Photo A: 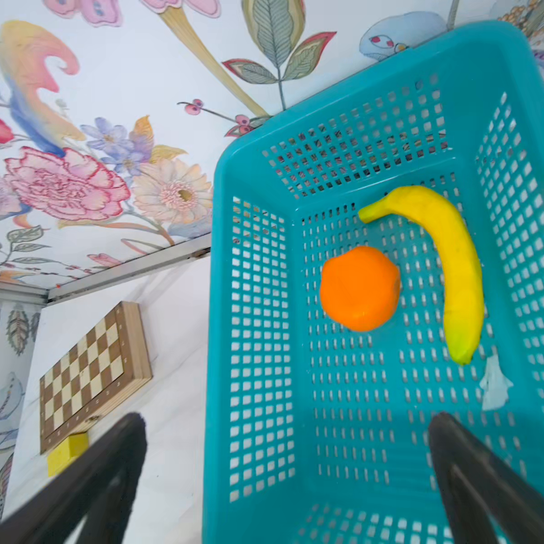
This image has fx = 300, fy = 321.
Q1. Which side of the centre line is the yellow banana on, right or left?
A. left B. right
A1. B

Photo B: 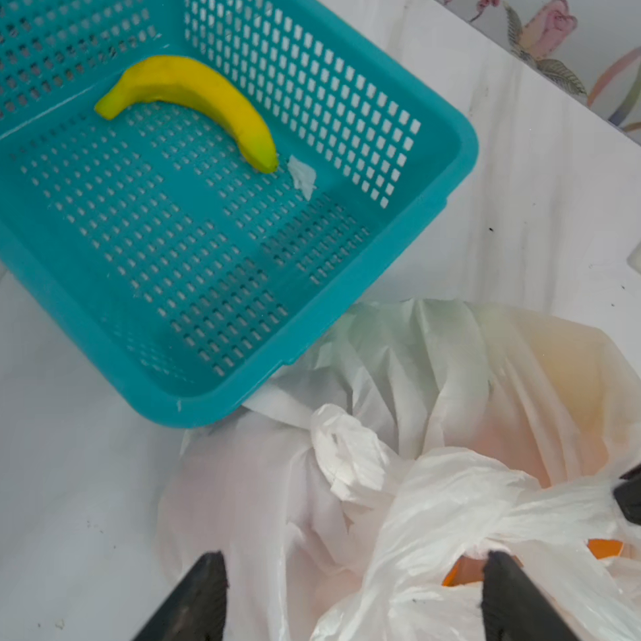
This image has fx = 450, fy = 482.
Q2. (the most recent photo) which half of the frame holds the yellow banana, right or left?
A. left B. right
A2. A

